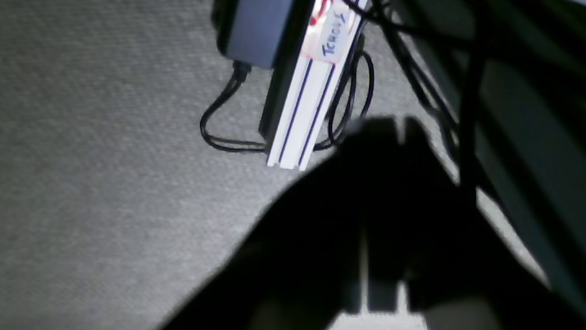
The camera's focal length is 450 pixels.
Operator: Check whether the spot at (101, 254) lies at a greater depth than the spot at (131, 83). True or false?
Robot: true
Operator: How far is the spot at (28, 142) from where the picture was taken?
Robot: 71 centimeters
Operator: Give the depth of the spot at (15, 232) relative to the camera.
Robot: 83 centimeters
Operator: How far is the spot at (28, 142) to the spot at (101, 254)?
Robot: 25 centimeters
Operator: How far off is the spot at (297, 129) from whoever took this picture?
Robot: 65 centimeters
Operator: Can you tell me whether the spot at (283, 87) or the spot at (181, 254) is closer to the camera?
Robot: the spot at (283, 87)
Operator: Find the real distance, not the image one, between the spot at (297, 129) and the spot at (181, 254).
Robot: 39 centimeters
